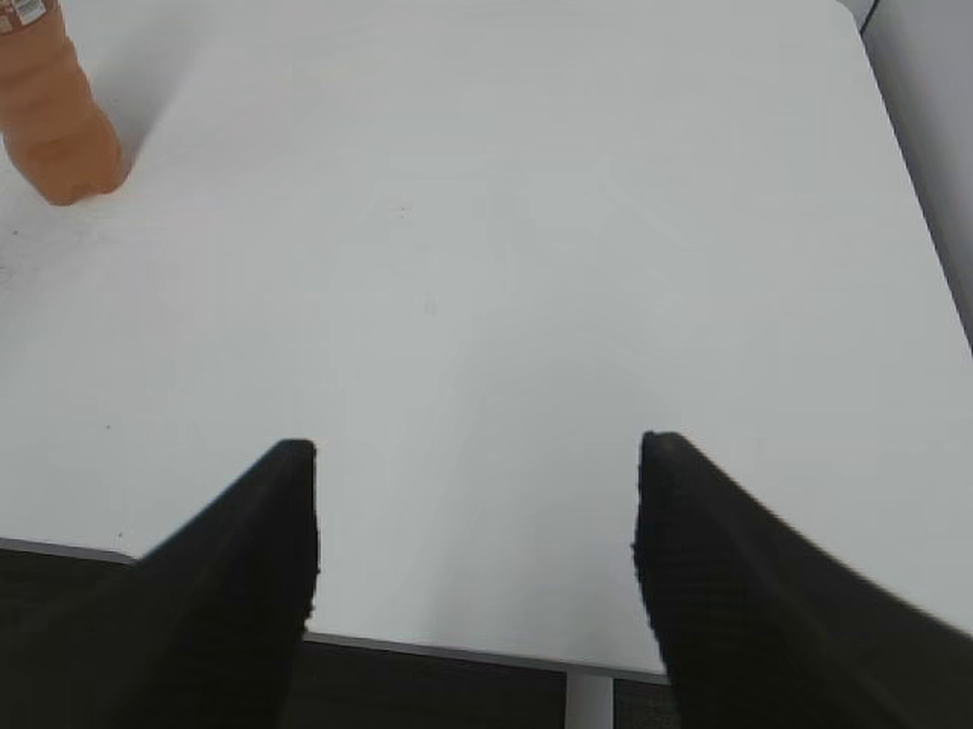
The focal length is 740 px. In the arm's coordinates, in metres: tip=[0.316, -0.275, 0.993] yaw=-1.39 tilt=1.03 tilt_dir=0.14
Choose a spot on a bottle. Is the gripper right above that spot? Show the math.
Bottle: at (58, 137)
Going straight down, the gripper lands at: (441, 723)
Offset right in the picture ~ -0.225 m
Offset up in the picture ~ 0.299 m
Picture right, in the arm's axes = (cos(yaw), sin(yaw)) = (cos(-1.39), sin(-1.39)) = (0.180, -0.984)
Picture up, in the arm's axes = (-sin(yaw), cos(yaw)) = (0.984, 0.180)
Move = offset right * picture right + offset up * picture up = -0.225 * (0.180, -0.984) + 0.299 * (0.984, 0.180) = (0.254, 0.275) m
New position = tip + move = (0.316, -0.275) + (0.254, 0.275) = (0.570, 0.000) m
Length of the move = sqrt(0.254**2 + 0.275**2) = 0.374 m
Lined up (within 0.02 m)? 0.374 >= 0.02, so no
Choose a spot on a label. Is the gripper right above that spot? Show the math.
Label: at (19, 22)
Going straight down, the gripper lands at: (441, 723)
Offset right in the picture ~ -0.220 m
Offset up in the picture ~ 0.304 m
Picture right, in the arm's axes = (cos(yaw), sin(yaw)) = (cos(-1.39), sin(-1.39)) = (0.180, -0.984)
Picture up, in the arm's axes = (-sin(yaw), cos(yaw)) = (0.984, 0.180)
Move = offset right * picture right + offset up * picture up = -0.220 * (0.180, -0.984) + 0.304 * (0.984, 0.180) = (0.260, 0.271) m
New position = tip + move = (0.316, -0.275) + (0.260, 0.271) = (0.576, -0.004) m
Length of the move = sqrt(0.260**2 + 0.271**2) = 0.376 m
Lined up (within 0.02 m)? 0.376 >= 0.02, so no
